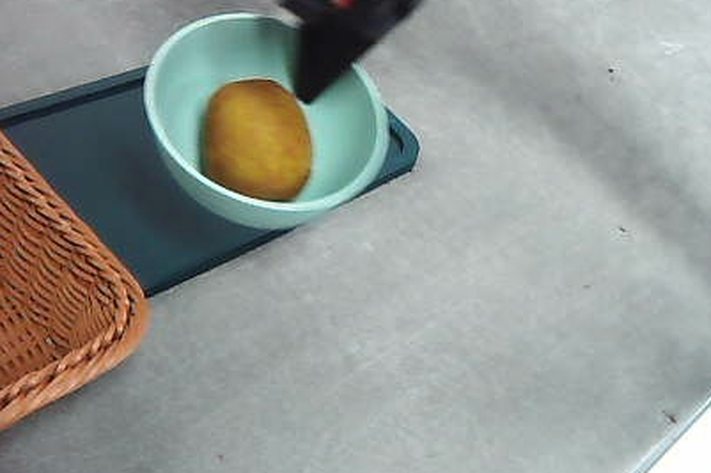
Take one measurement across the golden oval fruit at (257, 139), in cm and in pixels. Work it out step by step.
True span ≈ 6.5 cm
Edge pixels: (203, 139), (311, 139)
Span in the image = 311 − 203 = 108 px
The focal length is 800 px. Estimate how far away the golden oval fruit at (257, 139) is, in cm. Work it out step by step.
Depth = focal length × true span ÷ span in the image = 800 × 6.5 ÷ 108 = 48.1 cm
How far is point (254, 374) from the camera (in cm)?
45.0
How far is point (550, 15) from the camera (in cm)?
75.8
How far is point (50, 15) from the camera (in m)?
0.576
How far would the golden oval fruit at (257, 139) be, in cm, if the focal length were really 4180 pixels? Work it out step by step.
Depth = focal length × true span ÷ span in the image = 4180 × 6.5 ÷ 108 = 251.6 cm
